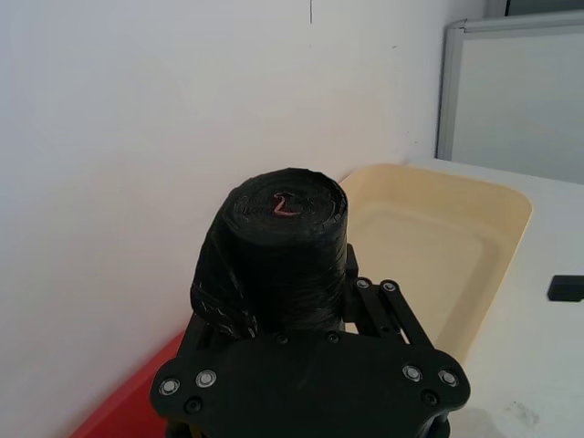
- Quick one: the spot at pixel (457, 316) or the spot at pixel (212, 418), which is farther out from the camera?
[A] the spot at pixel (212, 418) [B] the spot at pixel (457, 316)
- B
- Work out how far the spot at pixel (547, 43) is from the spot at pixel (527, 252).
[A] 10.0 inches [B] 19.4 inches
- B
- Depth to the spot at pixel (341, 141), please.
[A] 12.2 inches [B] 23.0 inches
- B
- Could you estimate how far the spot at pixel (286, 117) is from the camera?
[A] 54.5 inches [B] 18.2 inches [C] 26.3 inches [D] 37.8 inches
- B
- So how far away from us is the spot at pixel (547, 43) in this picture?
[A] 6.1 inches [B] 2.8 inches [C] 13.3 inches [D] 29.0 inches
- D
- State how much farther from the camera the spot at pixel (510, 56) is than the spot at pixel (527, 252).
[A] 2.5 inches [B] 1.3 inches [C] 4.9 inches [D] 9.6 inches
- D
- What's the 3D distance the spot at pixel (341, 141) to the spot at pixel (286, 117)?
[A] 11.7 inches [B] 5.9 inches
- B
